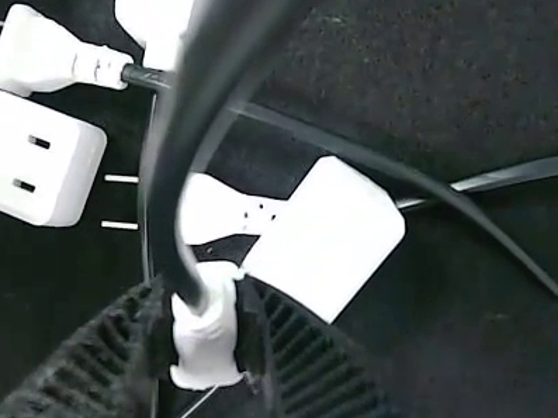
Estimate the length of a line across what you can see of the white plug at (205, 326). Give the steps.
Real span ~ 1.2 cm
Edges: (172, 326), (236, 326)
Span in pixels = 236 - 172 = 64 px
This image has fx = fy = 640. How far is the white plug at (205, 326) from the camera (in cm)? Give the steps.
Distance from the camera = focal length * real span / span in pixels = 640 * 1.2 / 64 = 12.0 cm
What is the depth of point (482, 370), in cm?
16.2
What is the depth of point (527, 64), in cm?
16.6
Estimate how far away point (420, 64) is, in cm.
17.0
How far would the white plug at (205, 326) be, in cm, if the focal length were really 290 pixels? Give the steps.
Distance from the camera = focal length * real span / span in pixels = 290 * 1.2 / 64 = 5.4 cm
